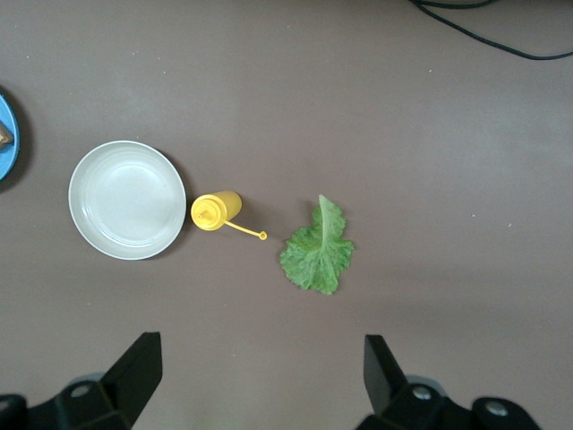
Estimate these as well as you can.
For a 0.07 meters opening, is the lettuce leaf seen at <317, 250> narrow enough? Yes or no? No
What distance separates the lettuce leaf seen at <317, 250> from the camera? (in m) Roughly 0.577 meters from the viewpoint.
